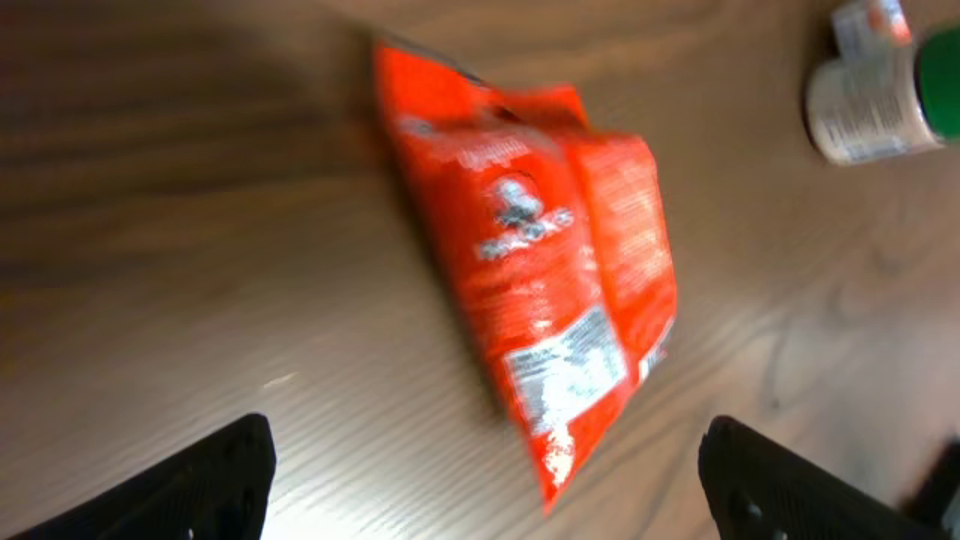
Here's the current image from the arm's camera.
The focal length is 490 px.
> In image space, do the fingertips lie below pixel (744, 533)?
no
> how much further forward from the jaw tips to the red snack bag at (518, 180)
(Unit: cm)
8.7 centimetres
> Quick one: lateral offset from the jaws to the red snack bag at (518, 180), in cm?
1.2 centimetres right
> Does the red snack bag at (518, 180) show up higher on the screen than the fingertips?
yes
